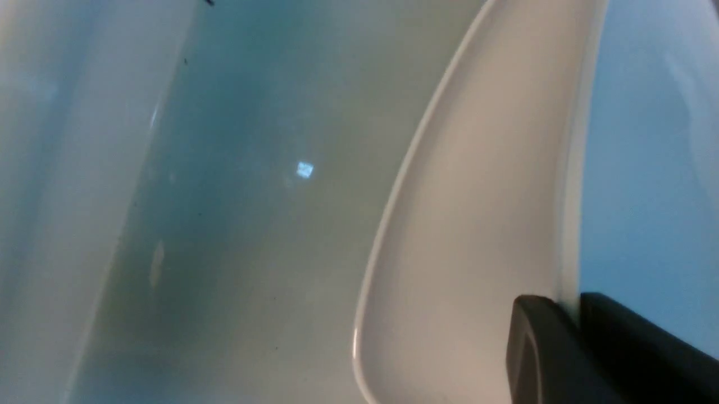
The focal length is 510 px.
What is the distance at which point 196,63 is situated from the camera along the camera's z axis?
0.193 metres

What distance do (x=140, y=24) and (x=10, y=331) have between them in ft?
0.375

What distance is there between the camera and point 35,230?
172 mm

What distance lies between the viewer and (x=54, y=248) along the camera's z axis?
0.574 ft

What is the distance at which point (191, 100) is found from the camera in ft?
0.635

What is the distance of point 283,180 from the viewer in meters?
0.207

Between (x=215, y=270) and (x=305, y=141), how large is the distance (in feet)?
0.208

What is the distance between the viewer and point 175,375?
19.8 cm

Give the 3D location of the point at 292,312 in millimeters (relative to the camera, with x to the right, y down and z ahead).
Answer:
(-29, 44, 212)

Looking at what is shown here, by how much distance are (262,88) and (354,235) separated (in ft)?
0.235

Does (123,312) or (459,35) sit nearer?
(123,312)

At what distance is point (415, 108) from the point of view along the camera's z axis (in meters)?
0.223

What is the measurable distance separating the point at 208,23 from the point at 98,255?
0.313ft

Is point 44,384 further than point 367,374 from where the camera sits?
No

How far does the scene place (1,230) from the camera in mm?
166

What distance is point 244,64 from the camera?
199 millimetres

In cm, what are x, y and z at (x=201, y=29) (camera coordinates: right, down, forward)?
(-6.1, -6.8, 19.3)

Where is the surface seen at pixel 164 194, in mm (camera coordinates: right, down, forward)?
(-74, -5, 192)

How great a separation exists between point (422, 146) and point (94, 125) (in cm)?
13.0

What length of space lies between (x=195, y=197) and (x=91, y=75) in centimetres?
5.5
